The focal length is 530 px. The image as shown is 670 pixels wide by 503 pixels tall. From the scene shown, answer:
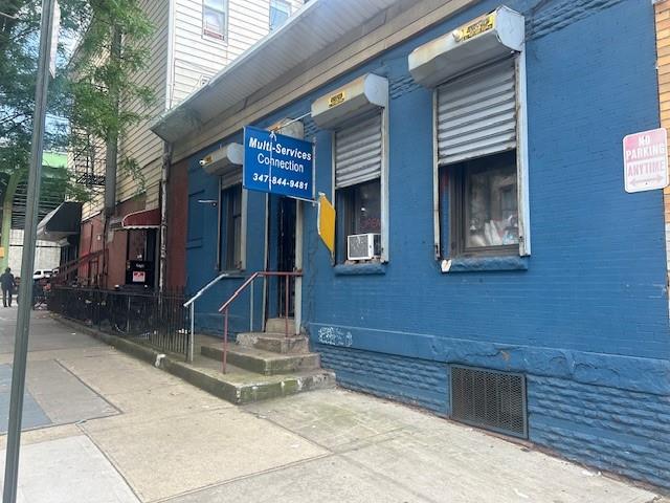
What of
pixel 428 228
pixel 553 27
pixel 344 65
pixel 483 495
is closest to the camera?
pixel 483 495

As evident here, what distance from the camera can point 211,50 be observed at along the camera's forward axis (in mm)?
13508

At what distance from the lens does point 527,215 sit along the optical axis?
4988 millimetres

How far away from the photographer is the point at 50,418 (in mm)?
5742

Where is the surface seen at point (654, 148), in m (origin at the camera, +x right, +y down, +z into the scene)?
(2.46, -0.79, 4.11)

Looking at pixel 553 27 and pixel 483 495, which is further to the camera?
pixel 553 27

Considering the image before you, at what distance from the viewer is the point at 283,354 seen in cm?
735

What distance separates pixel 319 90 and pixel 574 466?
5963 mm

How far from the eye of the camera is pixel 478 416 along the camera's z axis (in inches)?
211

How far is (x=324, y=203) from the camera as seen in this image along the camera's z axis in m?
7.48

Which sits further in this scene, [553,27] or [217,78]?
[217,78]

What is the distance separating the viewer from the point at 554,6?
495cm

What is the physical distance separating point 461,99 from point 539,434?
344 centimetres

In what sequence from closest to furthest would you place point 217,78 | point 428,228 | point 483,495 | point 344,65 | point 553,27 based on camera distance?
point 483,495 < point 553,27 < point 428,228 < point 344,65 < point 217,78

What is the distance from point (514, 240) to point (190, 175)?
8505mm

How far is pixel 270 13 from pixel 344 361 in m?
11.3

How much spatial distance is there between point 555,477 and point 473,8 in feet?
15.0

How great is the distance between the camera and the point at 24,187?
21625 mm

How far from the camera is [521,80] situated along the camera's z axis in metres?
5.11

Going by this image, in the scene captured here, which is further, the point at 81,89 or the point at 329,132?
the point at 81,89

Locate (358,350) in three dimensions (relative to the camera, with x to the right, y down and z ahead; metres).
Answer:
(0.30, 1.26, 6.83)

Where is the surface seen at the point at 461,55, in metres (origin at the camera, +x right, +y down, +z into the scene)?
(1.26, -1.96, 5.34)

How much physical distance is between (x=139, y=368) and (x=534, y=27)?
7.13 meters
